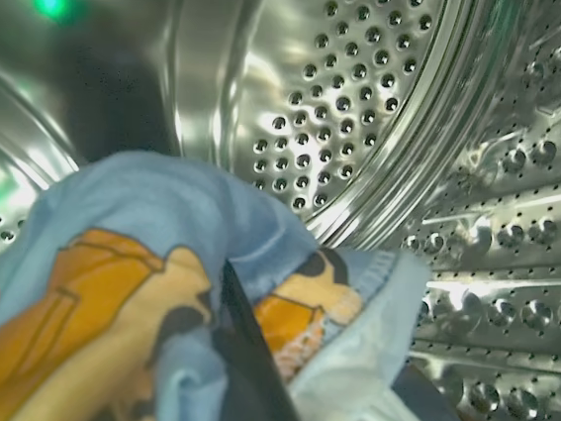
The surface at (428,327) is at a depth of 310 mm.
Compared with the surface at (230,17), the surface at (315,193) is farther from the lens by 82 mm.
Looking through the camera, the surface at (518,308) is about 278 mm away.
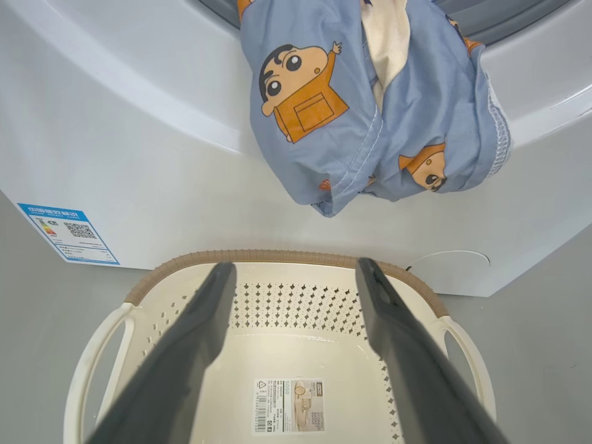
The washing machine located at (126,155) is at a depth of 229 mm.
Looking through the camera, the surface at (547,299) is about 455 mm away.
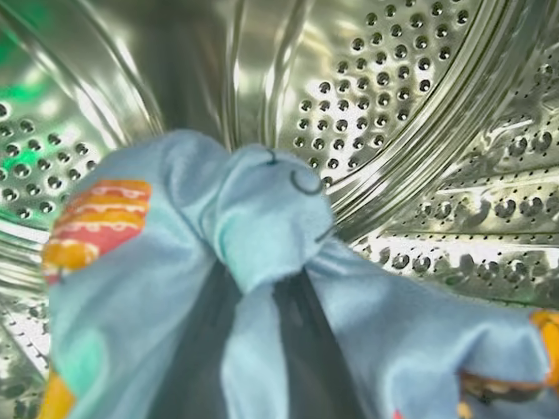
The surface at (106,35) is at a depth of 308 mm.
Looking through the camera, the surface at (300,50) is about 350 mm away.
